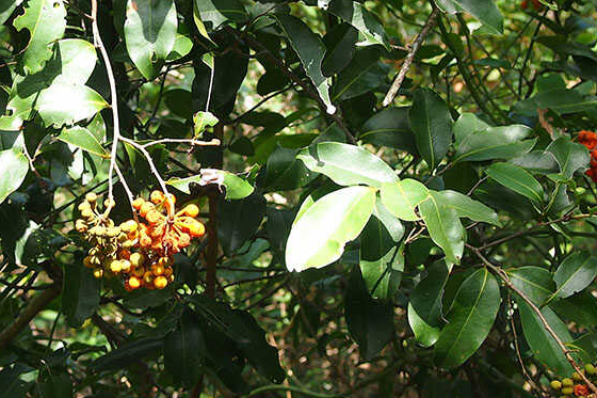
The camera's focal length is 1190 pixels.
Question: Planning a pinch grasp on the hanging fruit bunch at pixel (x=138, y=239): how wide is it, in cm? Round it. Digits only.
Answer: 9

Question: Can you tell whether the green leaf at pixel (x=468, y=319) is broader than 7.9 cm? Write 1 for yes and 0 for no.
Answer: 0

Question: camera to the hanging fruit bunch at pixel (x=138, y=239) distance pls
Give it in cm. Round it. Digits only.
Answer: 90

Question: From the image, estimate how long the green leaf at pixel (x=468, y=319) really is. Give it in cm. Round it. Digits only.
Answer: 9

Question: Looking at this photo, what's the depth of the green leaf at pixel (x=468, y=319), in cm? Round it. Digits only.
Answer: 103

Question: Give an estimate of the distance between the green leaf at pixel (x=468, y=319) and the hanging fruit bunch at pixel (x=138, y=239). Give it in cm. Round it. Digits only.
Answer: 31

